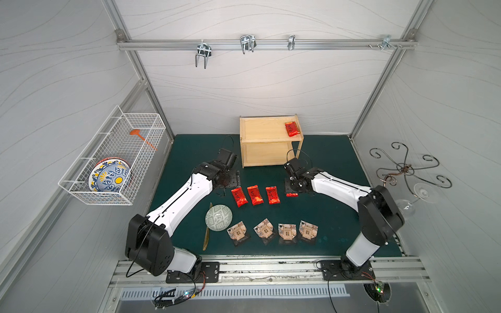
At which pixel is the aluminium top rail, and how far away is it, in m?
(259, 44), 0.800 m
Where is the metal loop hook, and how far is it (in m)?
(248, 41), 0.782 m
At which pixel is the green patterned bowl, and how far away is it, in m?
(218, 218), 0.883 m
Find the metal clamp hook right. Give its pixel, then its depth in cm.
(386, 43), 78.0 cm
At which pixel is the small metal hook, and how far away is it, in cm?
(291, 44), 79.7 cm
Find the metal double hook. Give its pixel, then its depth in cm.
(203, 49), 79.7 cm
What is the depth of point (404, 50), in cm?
84.5
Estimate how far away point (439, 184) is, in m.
0.624
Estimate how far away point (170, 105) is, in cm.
109.3
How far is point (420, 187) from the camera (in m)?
0.608
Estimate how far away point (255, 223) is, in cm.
87.6
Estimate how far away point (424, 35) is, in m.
0.759
